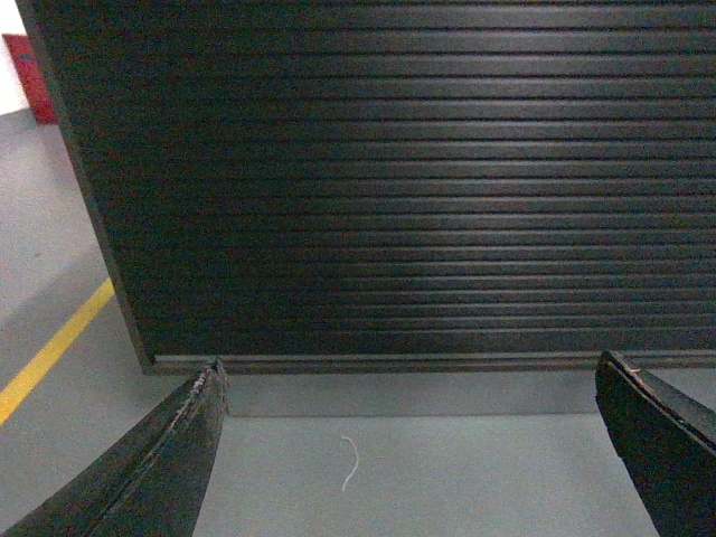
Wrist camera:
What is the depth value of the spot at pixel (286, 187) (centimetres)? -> Roughly 55.6 centimetres
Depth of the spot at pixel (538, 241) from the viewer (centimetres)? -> Roughly 59.0 centimetres
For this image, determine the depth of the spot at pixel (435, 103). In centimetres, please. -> Roughly 51.1 centimetres
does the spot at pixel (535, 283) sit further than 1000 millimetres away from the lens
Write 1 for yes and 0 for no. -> 0
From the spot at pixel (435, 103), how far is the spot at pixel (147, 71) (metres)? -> Roughly 0.320 metres
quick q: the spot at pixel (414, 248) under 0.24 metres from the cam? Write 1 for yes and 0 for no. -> 0
